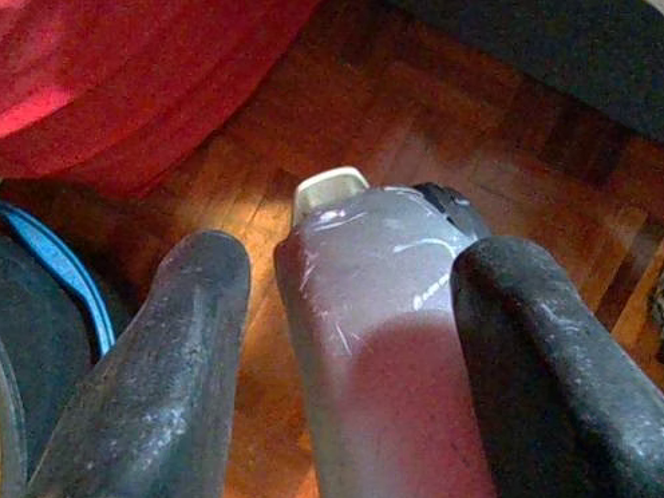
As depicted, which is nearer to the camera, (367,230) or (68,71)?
(367,230)

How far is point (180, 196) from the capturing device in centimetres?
56.0

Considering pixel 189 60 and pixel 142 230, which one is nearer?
pixel 189 60

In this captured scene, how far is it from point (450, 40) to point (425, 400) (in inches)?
20.26

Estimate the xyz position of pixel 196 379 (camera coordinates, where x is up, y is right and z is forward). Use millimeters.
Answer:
(-15, -16, 63)

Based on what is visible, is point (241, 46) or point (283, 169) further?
point (283, 169)

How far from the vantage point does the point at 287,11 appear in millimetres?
485

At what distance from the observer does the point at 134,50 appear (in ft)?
1.10

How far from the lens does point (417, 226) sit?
0.500 feet

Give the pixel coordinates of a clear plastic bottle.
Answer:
(382, 328)

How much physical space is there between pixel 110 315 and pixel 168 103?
6.66 inches

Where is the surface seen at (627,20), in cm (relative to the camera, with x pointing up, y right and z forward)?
(14.3, 18.5, 33.9)

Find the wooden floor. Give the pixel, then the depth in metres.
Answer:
(509, 142), 0.553 metres

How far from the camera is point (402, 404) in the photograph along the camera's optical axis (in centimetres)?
10.2

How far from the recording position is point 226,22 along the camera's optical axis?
405 mm

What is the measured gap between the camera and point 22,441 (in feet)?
0.93

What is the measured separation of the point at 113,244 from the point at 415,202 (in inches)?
18.76

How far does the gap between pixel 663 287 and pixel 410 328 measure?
1.794ft

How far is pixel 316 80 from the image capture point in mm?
550
